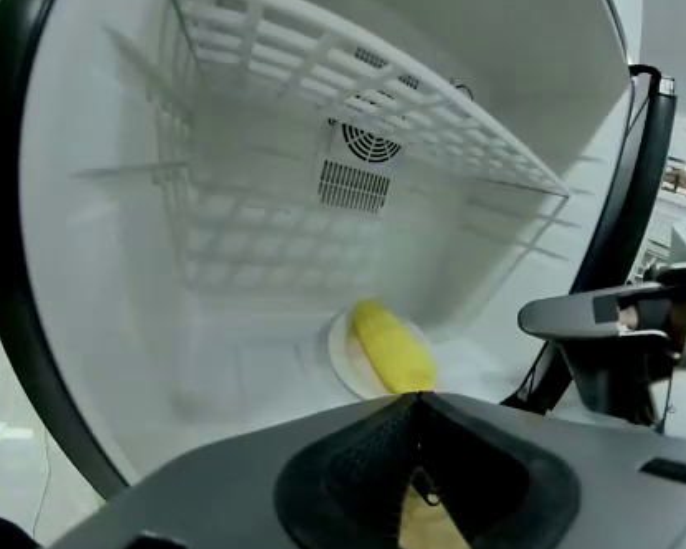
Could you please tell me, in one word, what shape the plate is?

Round

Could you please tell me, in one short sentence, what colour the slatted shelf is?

The slatted shelf is white.

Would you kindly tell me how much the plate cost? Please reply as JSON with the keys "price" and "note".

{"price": null, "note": "The photo doesn't show what the plate cost, so I can't tell."}

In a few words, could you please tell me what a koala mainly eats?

Eucalyptus leaves

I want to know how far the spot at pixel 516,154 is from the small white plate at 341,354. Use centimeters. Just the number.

26.7

